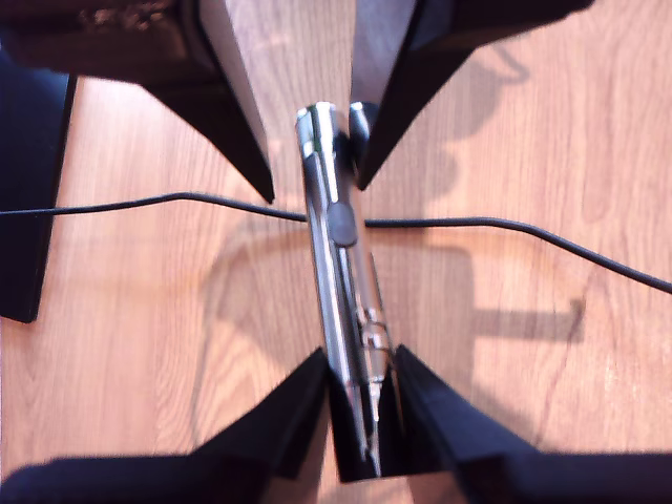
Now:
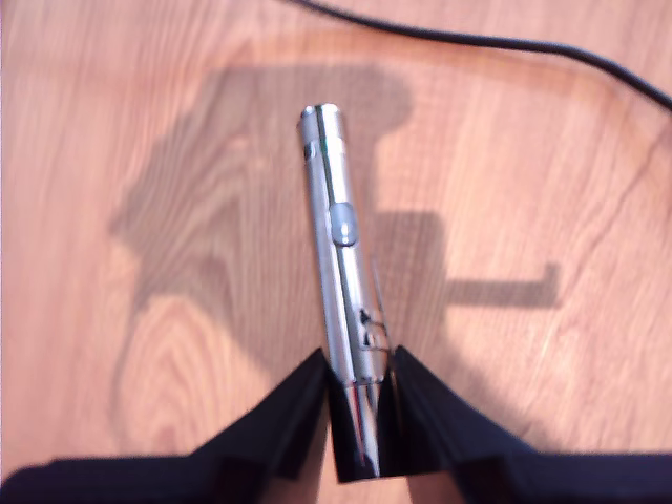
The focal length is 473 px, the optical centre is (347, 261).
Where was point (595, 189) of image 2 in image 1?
[543, 332]
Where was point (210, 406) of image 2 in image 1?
out of view
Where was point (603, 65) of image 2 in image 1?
[525, 230]
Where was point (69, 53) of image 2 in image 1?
[111, 276]
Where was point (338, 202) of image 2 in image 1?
moved
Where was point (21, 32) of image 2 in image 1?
[73, 264]
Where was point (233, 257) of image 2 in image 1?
hidden
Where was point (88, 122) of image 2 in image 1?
[130, 328]
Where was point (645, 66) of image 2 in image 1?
[559, 224]
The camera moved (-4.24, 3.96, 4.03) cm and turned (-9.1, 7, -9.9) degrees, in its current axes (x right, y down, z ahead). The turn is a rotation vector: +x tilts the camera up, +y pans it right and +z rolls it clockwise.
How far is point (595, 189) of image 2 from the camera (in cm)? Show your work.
Same point in image 1: (543, 332)
Lens distortion: small
With the camera's turn undone = (543, 332) rotated by (9.1, -7, 9.9) degrees = (468, 281)
Shift in x = 468 - 595 = -127 px
Pixels from centre = 468 - 347 = 121 px
Depth = (focal length · move right - pixels from centre · move ahead) / shift = (473 · (-4.24) - 121 · 4.03) / (-127) = (-2005.52 - 487.63) / (-127) = -2493.15 / (-127) = 19.6 cm
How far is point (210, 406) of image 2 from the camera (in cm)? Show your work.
Same point in image 1: out of view, so can't triangulate
Depth ≈ 23.8 cm
